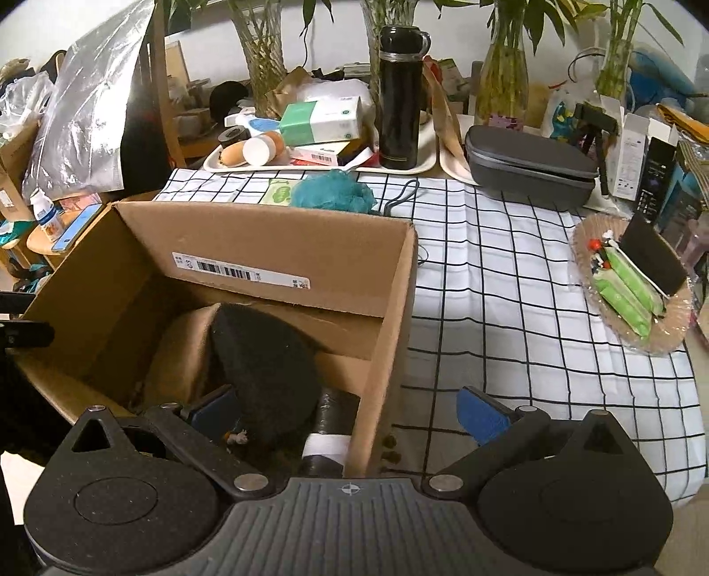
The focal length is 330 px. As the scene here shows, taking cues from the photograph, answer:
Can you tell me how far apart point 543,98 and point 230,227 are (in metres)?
0.806

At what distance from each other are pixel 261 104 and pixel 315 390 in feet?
2.083

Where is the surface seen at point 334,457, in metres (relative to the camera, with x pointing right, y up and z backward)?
(-0.011, -0.104, -0.217)

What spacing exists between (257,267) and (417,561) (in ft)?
0.727

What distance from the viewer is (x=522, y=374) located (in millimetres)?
289

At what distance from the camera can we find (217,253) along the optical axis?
0.778 ft

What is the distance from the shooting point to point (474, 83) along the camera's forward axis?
698mm

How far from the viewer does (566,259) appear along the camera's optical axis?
37.5 cm

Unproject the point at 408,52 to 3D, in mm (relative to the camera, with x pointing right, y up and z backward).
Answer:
(80, 351, -352)

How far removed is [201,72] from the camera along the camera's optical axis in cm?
101.4

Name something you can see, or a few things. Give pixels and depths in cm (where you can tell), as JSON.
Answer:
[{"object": "teal bath sponge", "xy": [333, 191], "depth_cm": 32.5}, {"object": "woven plate", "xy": [638, 341]}, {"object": "open cardboard box", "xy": [284, 239], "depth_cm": 20.9}, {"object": "white band", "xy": [325, 447]}, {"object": "grey case", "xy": [532, 173], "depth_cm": 38.8}, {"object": "green tissue pack", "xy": [279, 193], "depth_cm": 45.9}]

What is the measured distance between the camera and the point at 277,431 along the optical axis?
9.15 inches

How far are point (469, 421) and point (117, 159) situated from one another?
2.582ft

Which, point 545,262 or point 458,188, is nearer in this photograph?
point 545,262

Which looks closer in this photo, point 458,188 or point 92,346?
point 92,346

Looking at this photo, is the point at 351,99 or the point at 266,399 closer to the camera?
the point at 266,399

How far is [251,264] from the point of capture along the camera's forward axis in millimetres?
234

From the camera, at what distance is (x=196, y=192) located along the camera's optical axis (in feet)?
1.715
